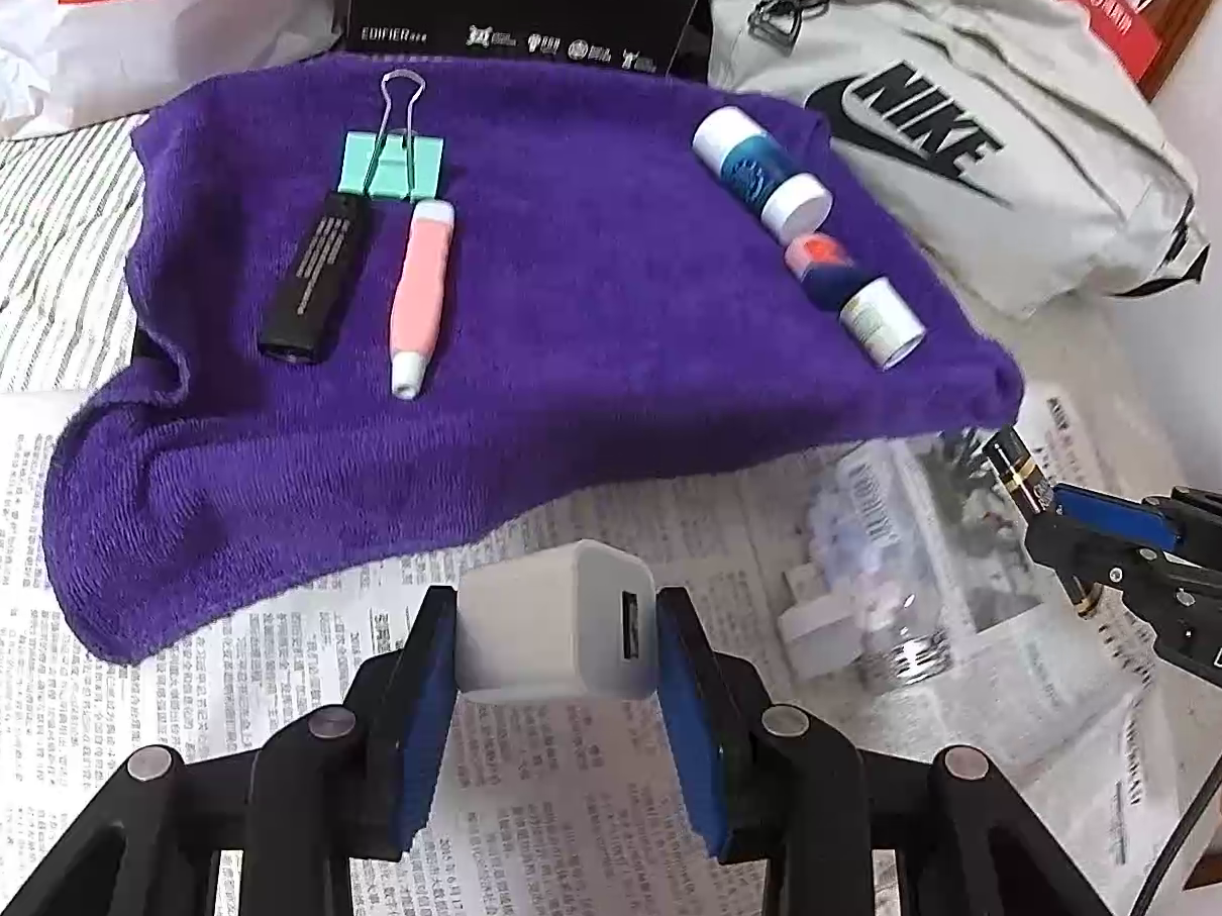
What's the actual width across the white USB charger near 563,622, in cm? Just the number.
2.5
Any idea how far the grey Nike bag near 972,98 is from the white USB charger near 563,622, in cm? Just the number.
38.5
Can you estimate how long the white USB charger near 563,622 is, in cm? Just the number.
3.6
